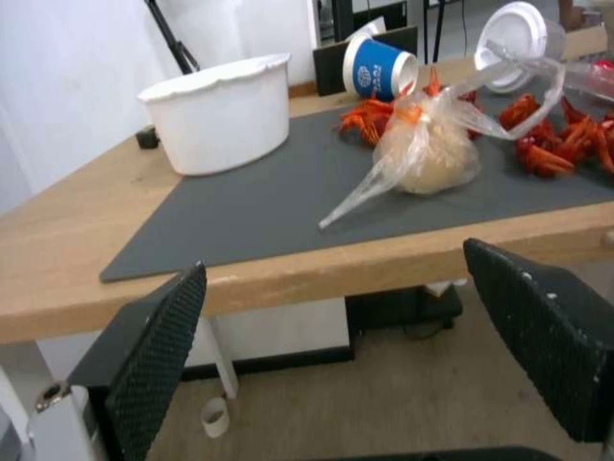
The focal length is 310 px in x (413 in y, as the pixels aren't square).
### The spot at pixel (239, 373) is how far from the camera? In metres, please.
1.195 m.

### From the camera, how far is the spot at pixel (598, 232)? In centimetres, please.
20.3 cm.

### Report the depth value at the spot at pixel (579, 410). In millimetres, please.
68 mm.

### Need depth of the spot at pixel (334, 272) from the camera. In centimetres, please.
23.0 cm.

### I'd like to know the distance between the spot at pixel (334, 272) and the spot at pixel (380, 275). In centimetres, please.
3.3 cm.

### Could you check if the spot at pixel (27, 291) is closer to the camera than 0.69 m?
Yes.

